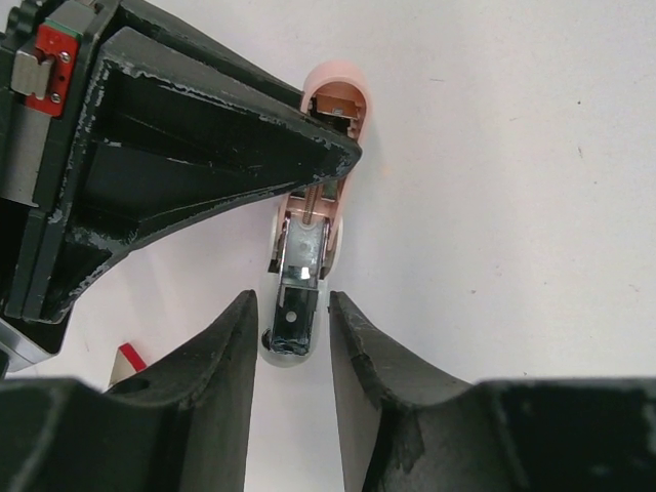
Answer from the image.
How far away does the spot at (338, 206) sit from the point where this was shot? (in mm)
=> around 162mm
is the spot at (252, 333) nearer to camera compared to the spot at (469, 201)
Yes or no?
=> yes
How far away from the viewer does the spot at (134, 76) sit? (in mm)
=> around 106mm
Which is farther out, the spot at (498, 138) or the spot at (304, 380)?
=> the spot at (304, 380)
